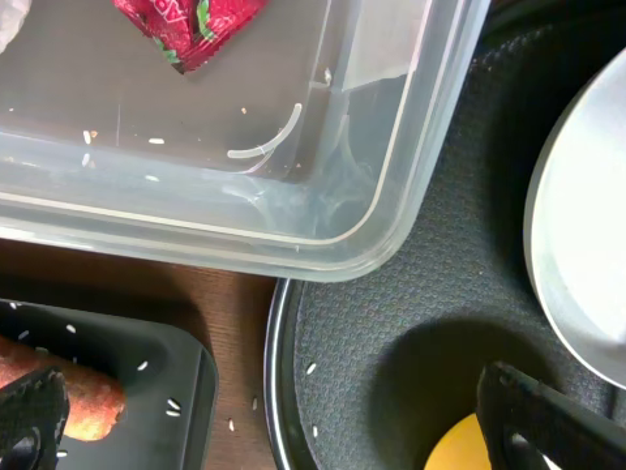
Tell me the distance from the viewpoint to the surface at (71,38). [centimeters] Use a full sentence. The depth of the surface at (71,38) is 16.7cm.
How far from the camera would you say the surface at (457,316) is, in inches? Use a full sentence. From the lens, the surface at (457,316) is about 8.8in away.
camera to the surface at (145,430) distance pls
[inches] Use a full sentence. The depth of the surface at (145,430) is 8.3in.
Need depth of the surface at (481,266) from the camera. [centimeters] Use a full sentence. The camera sees the surface at (481,266) at a depth of 21.8cm.
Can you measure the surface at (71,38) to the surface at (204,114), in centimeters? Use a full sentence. The distance from the surface at (71,38) to the surface at (204,114) is 6.2cm.
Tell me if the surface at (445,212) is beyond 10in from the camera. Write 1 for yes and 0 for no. 0
